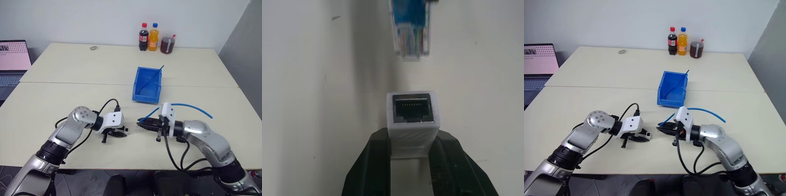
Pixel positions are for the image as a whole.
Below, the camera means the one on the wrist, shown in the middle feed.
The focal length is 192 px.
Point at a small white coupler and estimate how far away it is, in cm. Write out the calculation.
Location: (411, 121)
Edge pixels: (387, 125), (439, 123)
Apparent size = √((439 - 387)² + (125 - 123)²) = 52 px
Real size ≈ 2.1 cm
Depth = focal length × real size / apparent size = 192 × 2.1 / 52 = 7.8 cm
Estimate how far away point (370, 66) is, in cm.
12.2
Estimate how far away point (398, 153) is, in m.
0.10
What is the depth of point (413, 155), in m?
0.10
